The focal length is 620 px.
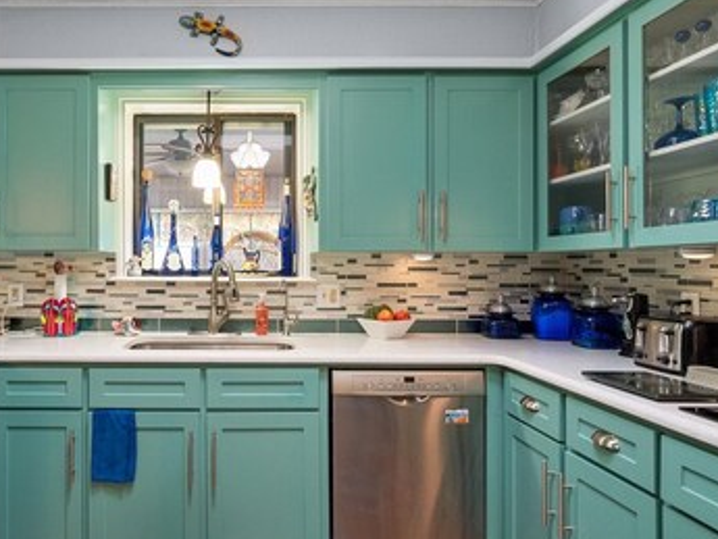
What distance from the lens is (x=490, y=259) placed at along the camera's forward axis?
3315mm

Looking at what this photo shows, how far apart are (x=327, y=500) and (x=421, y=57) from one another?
198 cm

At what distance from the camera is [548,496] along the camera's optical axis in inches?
89.0

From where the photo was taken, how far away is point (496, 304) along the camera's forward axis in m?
3.18

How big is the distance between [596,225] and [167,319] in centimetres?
195

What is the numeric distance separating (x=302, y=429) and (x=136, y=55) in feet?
6.09

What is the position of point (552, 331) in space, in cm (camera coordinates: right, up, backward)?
(87, -29, -312)

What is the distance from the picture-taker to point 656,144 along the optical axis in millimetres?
2285

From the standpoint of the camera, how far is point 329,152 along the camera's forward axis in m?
2.87

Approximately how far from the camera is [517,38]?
123 inches

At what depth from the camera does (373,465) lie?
2514 millimetres

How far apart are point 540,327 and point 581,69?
116 centimetres

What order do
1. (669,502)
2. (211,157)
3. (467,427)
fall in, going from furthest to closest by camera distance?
(211,157) → (467,427) → (669,502)

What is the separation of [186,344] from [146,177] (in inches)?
37.4

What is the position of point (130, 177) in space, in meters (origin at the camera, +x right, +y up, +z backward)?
(-1.21, 0.49, -3.12)

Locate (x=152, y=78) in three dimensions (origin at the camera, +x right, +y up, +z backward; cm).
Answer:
(-95, 88, -272)

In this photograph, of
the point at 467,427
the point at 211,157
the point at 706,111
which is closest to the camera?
the point at 706,111

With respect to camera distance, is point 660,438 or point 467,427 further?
point 467,427

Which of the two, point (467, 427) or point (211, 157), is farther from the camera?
point (211, 157)

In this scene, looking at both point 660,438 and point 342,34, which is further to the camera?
point 342,34

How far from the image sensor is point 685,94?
216 centimetres

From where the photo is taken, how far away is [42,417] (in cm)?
229

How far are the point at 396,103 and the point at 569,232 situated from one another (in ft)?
3.04
